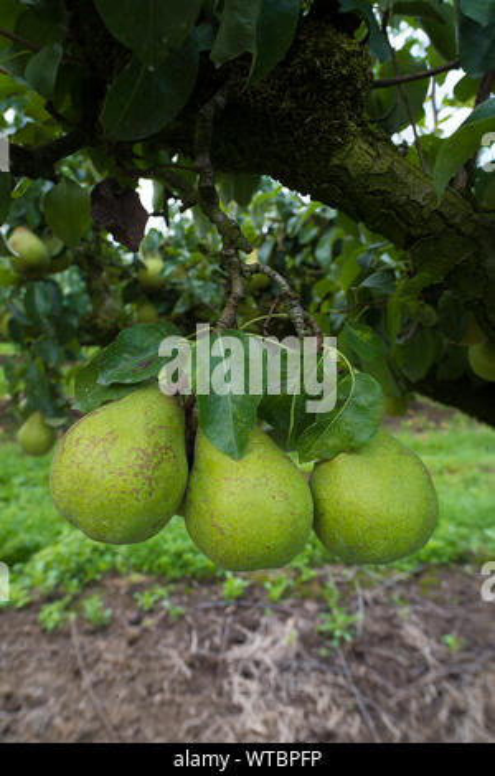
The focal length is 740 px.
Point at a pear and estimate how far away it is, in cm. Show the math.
Pixel: (122, 468)
Edge pixels: (86, 534), (164, 395)
Apparent size = √((164 - 86)² + (534 - 395)²) = 159 px
True size ≈ 8.8 cm
Distance = focal length · true size / apparent size = 740 · 8.8 / 159 = 41.0 cm
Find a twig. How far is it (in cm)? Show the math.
Pixel: (215, 207)
Edge pixels: (205, 104), (235, 326)
Apparent size = √((235 - 205)² + (326 - 104)²) = 224 px
True size ≈ 13.1 cm
Distance = focal length · true size / apparent size = 740 · 13.1 / 224 = 43.3 cm
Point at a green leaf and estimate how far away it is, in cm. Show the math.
Pixel: (149, 94)
Edge pixels: (106, 132), (197, 53)
Apparent size = √((197 - 106)² + (132 - 53)²) = 121 px
True size ≈ 6.6 cm
Distance = focal length · true size / apparent size = 740 · 6.6 / 121 = 40.4 cm
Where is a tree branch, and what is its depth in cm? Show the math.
Pixel: (414, 76)
Edge pixels: (372, 86), (459, 65)
Apparent size = √((459 - 372)² + (86 - 65)²) = 89 px
True size ≈ 6.4 cm
Distance = focal length · true size / apparent size = 740 · 6.4 / 89 = 53.2 cm
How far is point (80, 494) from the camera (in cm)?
40.0
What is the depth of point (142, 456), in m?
0.41
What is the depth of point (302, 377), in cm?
42.9
